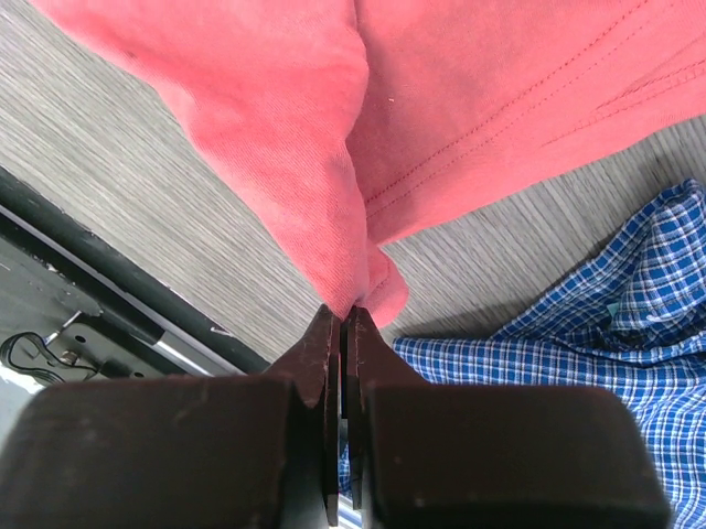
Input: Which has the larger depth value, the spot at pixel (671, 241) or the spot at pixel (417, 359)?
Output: the spot at pixel (417, 359)
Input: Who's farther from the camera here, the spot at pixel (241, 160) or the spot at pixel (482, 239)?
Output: the spot at pixel (482, 239)
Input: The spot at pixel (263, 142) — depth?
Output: 13.7 centimetres
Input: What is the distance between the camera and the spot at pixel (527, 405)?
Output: 3.3 centimetres
